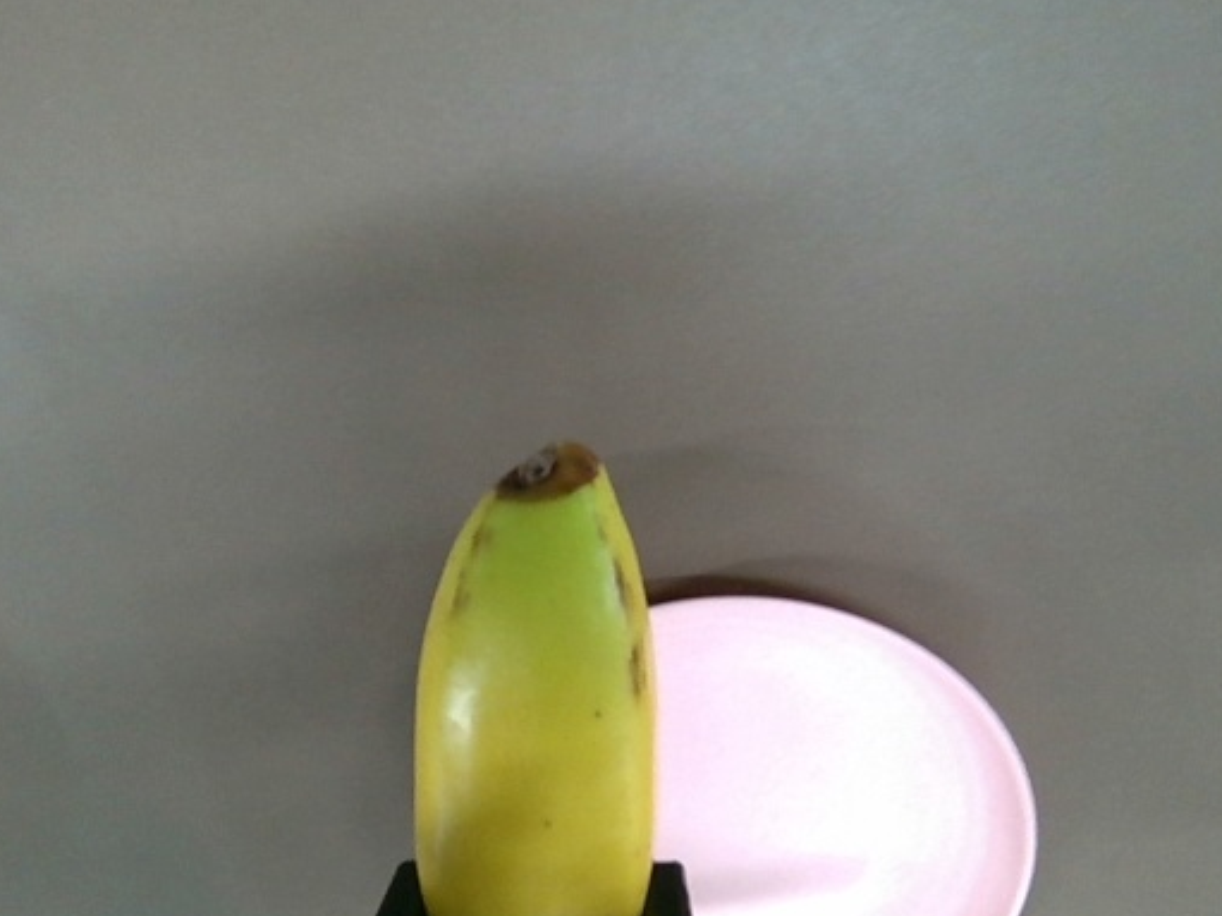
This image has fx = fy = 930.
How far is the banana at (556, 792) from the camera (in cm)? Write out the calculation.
True size ≈ 3.5 cm
Edges: (417, 792), (651, 792)
Apparent size = 651 − 417 = 234 px
Depth = focal length × true size / apparent size = 930 × 3.5 / 234 = 13.9 cm
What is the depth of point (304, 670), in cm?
31.5
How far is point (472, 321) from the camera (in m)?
0.265
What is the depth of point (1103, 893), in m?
0.331
